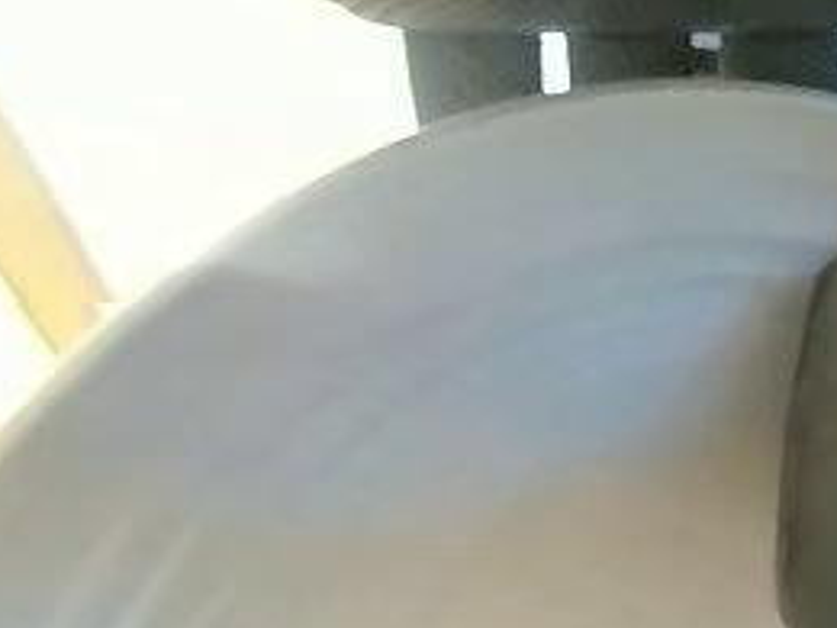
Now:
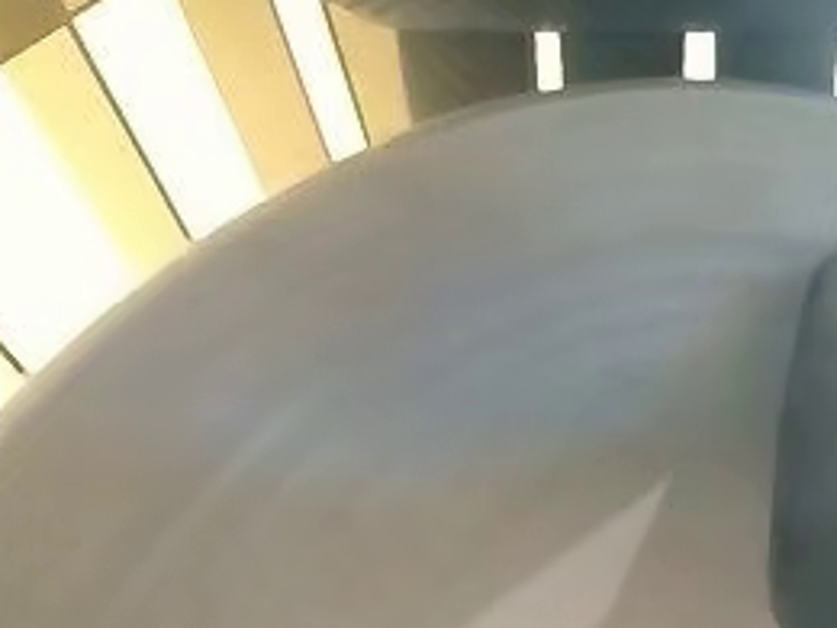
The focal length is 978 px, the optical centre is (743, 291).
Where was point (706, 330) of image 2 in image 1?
moved
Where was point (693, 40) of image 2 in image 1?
moved
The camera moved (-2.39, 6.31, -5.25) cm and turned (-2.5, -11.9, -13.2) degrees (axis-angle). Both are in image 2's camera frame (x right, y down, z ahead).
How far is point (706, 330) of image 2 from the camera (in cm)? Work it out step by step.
Match in image 1: it moved, so can't triangulate
Depth ≈ 9.9 cm
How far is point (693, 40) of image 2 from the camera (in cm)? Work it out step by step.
Match in image 1: it moved, so can't triangulate
Depth ≈ 9.0 cm
